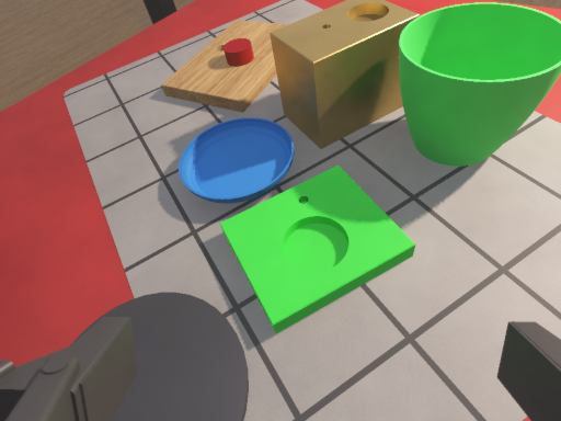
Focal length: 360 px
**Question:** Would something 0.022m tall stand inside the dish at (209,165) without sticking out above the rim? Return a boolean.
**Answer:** False

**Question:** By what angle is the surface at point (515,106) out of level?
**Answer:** 82 degrees.

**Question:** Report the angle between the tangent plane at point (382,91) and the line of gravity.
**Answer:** 0 degrees.

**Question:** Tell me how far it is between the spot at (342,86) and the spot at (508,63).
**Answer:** 0.097m.

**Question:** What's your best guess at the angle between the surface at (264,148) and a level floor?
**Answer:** 0 degrees.

